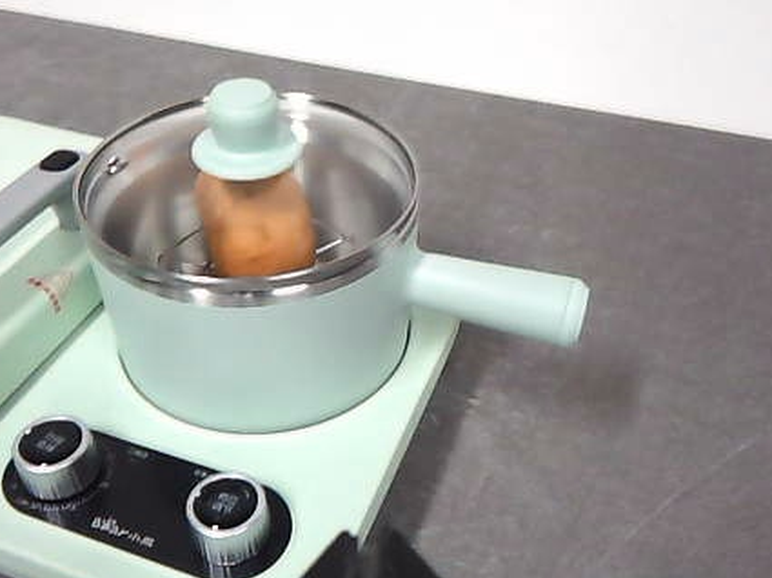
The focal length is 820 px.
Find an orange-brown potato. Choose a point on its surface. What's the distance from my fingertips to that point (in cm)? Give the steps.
Where the fingertips would meet: pixel (369, 557), depth: about 12.3 cm
Orange-brown potato: pixel (258, 222), depth: about 37.4 cm
Forward = object depth - fingertip depth = 37.4 - 12.3 = 25.1 cm
Right of the fingertips: about -4.9 cm
Down from the fingertips: about -9.3 cm
Total distance = sqrt(forward^2 + right^2 + down^2) = sqrt(25.1^2 + (-4.9)^2 + (-9.3)^2) = 27.2 cm
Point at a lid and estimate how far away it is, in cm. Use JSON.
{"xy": [355, 171], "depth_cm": 41.5}
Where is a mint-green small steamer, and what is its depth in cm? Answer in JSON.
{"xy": [273, 353], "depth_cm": 35.2}
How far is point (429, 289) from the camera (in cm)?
37.6
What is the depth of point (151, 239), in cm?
40.4
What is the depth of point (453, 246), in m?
0.584
